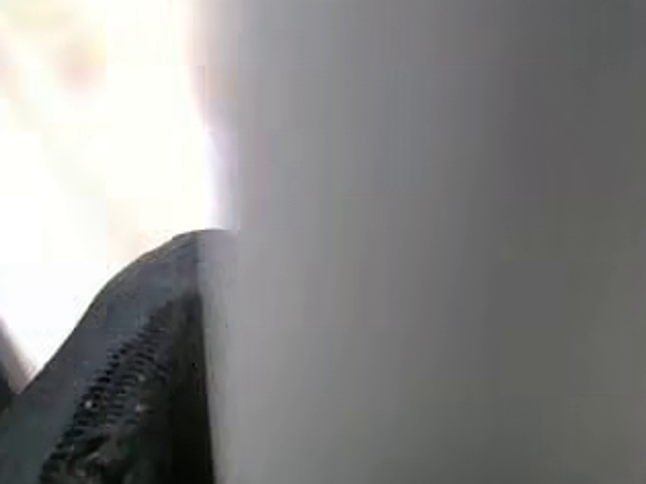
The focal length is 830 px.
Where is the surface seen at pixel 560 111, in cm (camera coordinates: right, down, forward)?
(2.2, -1.2, 7.5)

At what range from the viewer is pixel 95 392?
0.221 ft

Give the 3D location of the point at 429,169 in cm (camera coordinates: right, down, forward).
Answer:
(1.1, -0.7, 8.2)

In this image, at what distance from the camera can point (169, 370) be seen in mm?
69

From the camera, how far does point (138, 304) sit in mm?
78

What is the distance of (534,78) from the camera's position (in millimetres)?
76

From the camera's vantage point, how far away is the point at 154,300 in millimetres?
78

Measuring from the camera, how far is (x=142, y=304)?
7.8cm

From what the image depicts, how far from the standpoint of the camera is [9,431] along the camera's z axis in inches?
2.49

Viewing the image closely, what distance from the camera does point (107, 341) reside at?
2.88 inches

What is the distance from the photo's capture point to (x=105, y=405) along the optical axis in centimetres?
6.6

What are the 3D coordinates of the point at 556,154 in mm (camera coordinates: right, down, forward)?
(22, -8, 76)
